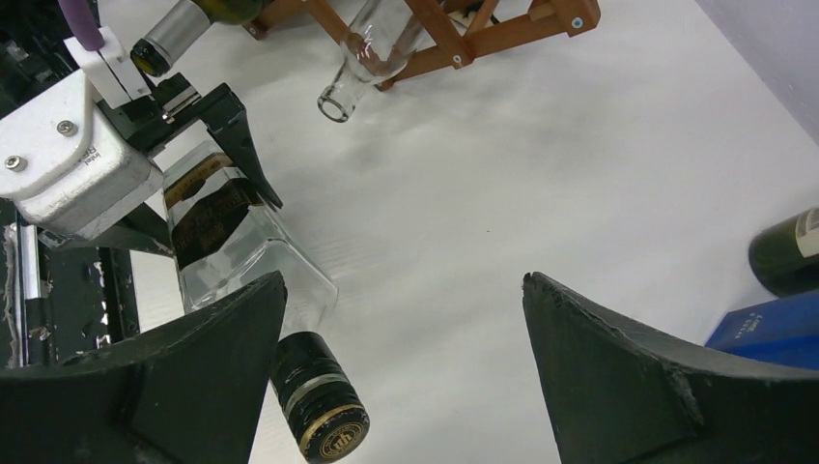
**Which side of the fingers is the label seen at (808, 217) on, and how far over?**
right: 0.339 m

**How far should the end effector advance along its axis to be level with the wine bottle seen at (783, 250)?**
0.136 m

**What distance is the black-capped bottle seen at (234, 246) from the robot's fingertips?**
0.118 m

**So is the wine bottle seen at (783, 250) left of the fingers, or right of them?**
right

